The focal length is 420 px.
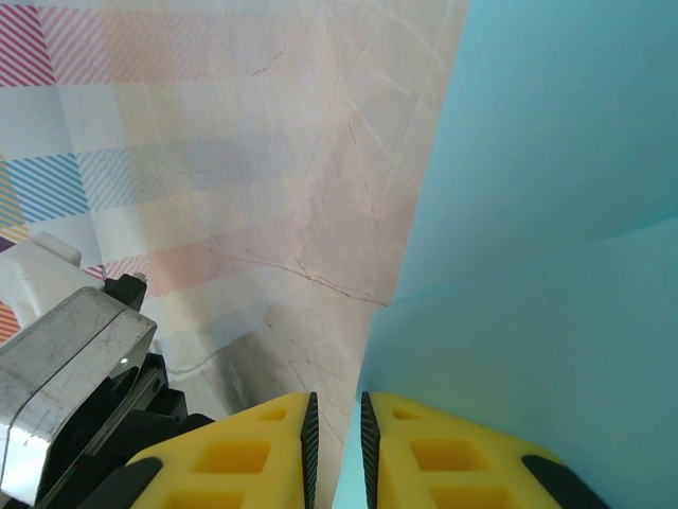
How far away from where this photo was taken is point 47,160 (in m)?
0.544

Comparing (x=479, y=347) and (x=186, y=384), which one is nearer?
(x=479, y=347)

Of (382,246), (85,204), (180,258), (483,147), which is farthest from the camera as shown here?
(85,204)

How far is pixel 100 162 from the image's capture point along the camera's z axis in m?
0.368

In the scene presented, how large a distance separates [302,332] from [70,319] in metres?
0.062

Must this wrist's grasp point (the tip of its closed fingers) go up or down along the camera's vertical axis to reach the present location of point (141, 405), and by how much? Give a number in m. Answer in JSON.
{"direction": "down", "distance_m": 0.028}

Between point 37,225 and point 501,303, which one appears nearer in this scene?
point 501,303

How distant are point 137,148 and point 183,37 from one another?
11.6 centimetres

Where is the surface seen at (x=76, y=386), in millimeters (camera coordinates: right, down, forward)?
(-60, 30, 96)

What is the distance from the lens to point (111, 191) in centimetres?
35.3

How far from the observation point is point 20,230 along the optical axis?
0.562m

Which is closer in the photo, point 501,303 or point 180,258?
point 501,303

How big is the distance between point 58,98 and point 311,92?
57.5 centimetres

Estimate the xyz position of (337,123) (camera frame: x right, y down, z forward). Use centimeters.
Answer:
(0.1, -2.7, 8.5)

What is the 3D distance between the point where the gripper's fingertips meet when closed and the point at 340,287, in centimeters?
2.9

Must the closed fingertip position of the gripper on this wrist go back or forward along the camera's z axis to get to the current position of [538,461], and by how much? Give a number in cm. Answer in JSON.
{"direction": "back", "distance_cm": 3.3}

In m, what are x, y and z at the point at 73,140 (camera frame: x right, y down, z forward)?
(-0.310, -0.138, 0.492)

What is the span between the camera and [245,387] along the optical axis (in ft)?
0.611

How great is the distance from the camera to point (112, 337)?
0.109 metres

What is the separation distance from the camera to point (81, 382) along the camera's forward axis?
9.7 centimetres

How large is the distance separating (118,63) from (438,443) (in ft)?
0.792

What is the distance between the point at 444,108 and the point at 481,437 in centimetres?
5.3

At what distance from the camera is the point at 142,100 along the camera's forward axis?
200 millimetres

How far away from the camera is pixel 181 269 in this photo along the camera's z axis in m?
0.226

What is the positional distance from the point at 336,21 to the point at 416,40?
0.021m

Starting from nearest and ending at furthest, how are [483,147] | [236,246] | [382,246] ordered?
[483,147] → [382,246] → [236,246]

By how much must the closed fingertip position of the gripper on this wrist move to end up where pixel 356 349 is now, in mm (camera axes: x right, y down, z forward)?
(4, -12, 9)
